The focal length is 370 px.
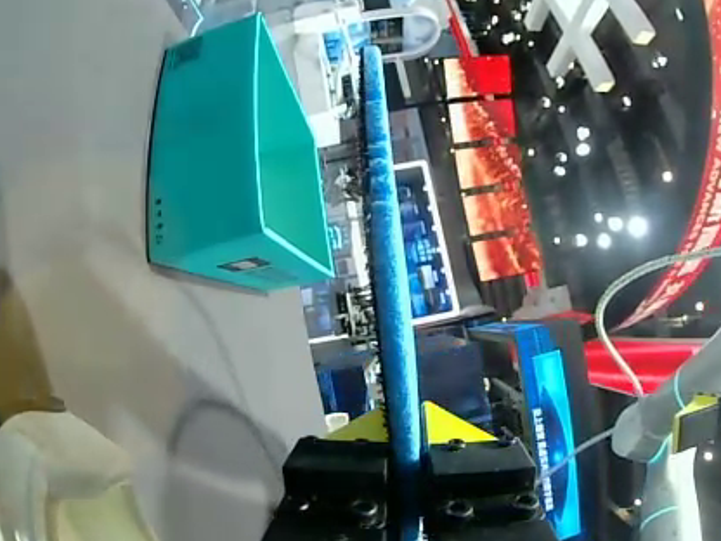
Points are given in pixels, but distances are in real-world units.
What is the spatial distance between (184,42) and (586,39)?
6.109m

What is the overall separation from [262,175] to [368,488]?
0.730 m

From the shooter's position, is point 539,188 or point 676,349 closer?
point 676,349

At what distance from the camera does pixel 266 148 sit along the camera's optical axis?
715 mm

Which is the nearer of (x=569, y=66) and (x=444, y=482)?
(x=444, y=482)

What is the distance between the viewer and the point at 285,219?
713mm

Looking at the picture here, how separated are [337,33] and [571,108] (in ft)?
13.887

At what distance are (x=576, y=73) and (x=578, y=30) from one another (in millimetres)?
976

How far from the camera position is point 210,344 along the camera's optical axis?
447 millimetres

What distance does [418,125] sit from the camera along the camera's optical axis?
6.427 metres

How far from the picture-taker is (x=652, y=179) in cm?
378.7

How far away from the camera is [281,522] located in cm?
6.8

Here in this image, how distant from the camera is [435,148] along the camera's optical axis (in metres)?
6.434

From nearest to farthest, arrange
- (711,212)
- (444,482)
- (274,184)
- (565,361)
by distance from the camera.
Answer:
1. (444,482)
2. (274,184)
3. (565,361)
4. (711,212)

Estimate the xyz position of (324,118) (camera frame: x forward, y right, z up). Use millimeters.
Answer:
(5657, -651, 2462)

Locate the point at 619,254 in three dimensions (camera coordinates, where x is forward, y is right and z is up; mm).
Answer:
(4684, 3998, 267)

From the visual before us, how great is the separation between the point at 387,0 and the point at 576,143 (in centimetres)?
423.0

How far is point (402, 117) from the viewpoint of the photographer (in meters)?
6.449

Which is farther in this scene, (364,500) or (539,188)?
(539,188)

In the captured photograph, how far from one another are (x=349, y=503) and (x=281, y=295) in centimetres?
74.6

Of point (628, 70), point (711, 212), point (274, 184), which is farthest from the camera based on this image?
point (628, 70)

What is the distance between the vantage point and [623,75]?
3.827 meters

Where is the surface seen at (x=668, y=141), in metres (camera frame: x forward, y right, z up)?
(3.351, 3.963, 1.770)
